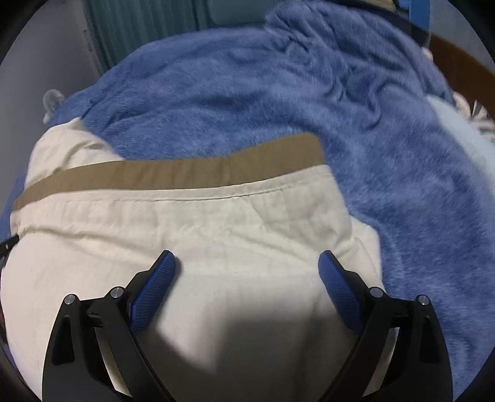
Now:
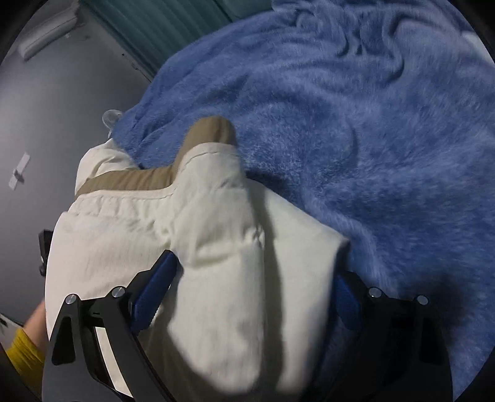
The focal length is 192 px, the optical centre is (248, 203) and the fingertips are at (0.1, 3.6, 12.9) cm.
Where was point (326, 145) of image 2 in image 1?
[348, 172]
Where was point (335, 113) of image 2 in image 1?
[349, 149]
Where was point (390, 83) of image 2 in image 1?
[369, 131]
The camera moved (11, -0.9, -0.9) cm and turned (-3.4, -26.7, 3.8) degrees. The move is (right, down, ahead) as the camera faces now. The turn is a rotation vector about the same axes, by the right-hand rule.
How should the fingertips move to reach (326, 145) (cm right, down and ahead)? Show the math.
In image 1: (348, 172)
Lens distortion: too large to triangulate
Estimated depth ≈ 12.1 cm
Right of the camera ≈ 5.4 cm
Down from the camera ≈ -4.0 cm
Offset = (right, down, depth) - fingertips = (5.4, -4.0, 12.1) - (0.1, 3.6, 12.9) = (5.3, -7.6, -0.8) cm
Between the fingers? no
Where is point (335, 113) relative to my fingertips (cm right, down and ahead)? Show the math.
In image 1: (349, 149)
Lens distortion: too large to triangulate
Estimated depth ≈ 12.6 cm
Right of the camera ≈ 6.8 cm
Down from the camera ≈ -7.0 cm
Offset = (right, down, depth) - fingertips = (6.8, -7.0, 12.6) - (0.1, 3.6, 12.9) = (6.7, -10.6, -0.3) cm
Between the fingers? no
